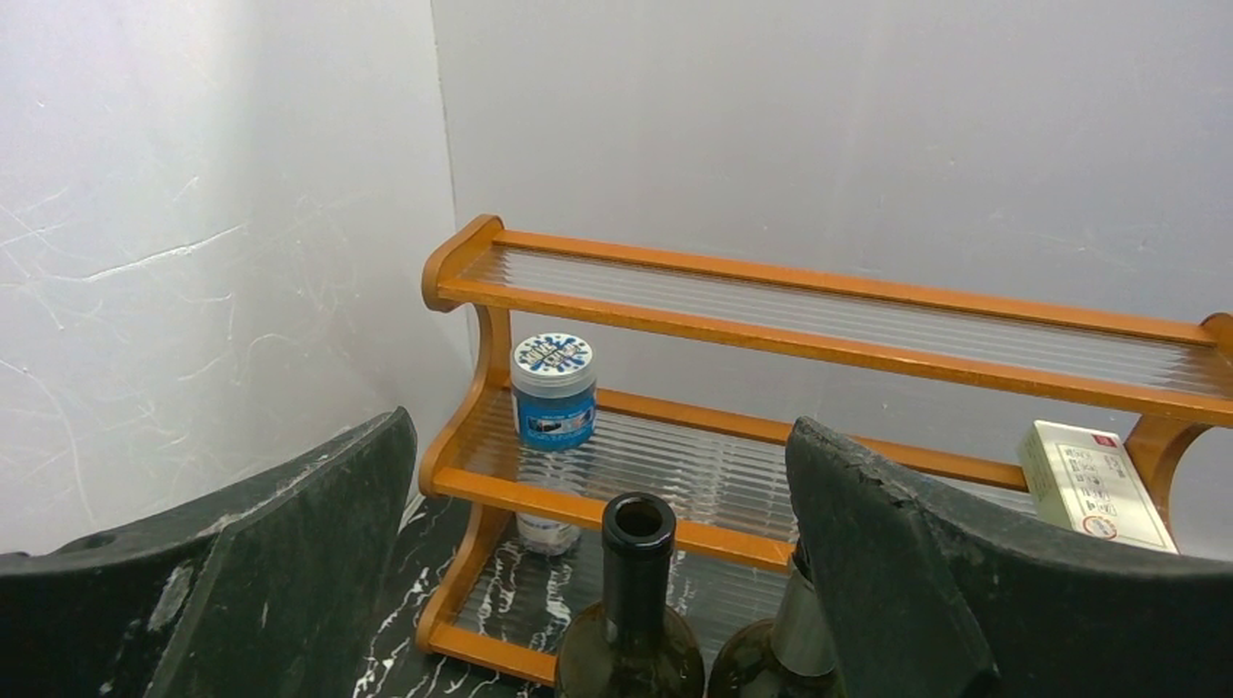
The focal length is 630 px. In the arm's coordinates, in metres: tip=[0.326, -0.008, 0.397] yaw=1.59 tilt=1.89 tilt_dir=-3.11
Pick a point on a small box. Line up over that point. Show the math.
Small box: at (1085, 486)
Going straight down, the gripper lands at: (586, 690)
Gap right in the image ≈ 0.321 m
Gap up in the image ≈ 0.181 m
Image right, in the arm's axes = (cos(yaw), sin(yaw)) = (cos(1.59), sin(1.59)) = (-0.019, 1.000)
Image up, in the arm's axes = (-sin(yaw), cos(yaw)) = (-1.000, -0.019)
Move = gap right · image right + gap up · image up = 0.321 · (-0.019, 1.000) + 0.181 · (-1.000, -0.019) = (-0.187, 0.318) m
Target = tip + move = (0.326, -0.008) + (-0.187, 0.318) = (0.139, 0.310) m
Length of the move = √((-0.187)² + 0.318²) = 0.369 m
Lined up before moving (within 0.02 m)? 0.369 ≥ 0.02, so no
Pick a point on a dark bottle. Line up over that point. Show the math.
Dark bottle: at (627, 655)
Going straight down, the gripper lands at: (586, 690)
Gap right in the image ≈ 0.018 m
Gap up in the image ≈ 0.048 m
Image right, in the arm's axes = (cos(yaw), sin(yaw)) = (cos(1.59), sin(1.59)) = (-0.019, 1.000)
Image up, in the arm's axes = (-sin(yaw), cos(yaw)) = (-1.000, -0.019)
Move = gap right · image right + gap up · image up = 0.018 · (-0.019, 1.000) + 0.048 · (-1.000, -0.019) = (-0.048, 0.017) m
Target = tip + move = (0.326, -0.008) + (-0.048, 0.017) = (0.278, 0.009) m
Length of the move = √((-0.048)² + 0.017²) = 0.051 m
Lined up before moving (within 0.02 m)? 0.051 ≥ 0.02, so no
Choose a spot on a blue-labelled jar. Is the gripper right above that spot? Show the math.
Blue-labelled jar: at (554, 356)
Going straight down, the gripper lands at: (586, 690)
Gap right in the image ≈ -0.030 m
Gap up in the image ≈ 0.276 m
Image right, in the arm's axes = (cos(yaw), sin(yaw)) = (cos(1.59), sin(1.59)) = (-0.019, 1.000)
Image up, in the arm's axes = (-sin(yaw), cos(yaw)) = (-1.000, -0.019)
Move = gap right · image right + gap up · image up = -0.030 · (-0.019, 1.000) + 0.276 · (-1.000, -0.019) = (-0.275, -0.035) m
Target = tip + move = (0.326, -0.008) + (-0.275, -0.035) = (0.051, -0.043) m
Length of the move = √((-0.275)² + (-0.035)²) = 0.277 m
Lined up (within 0.02 m)? 0.277 ≥ 0.02, so no
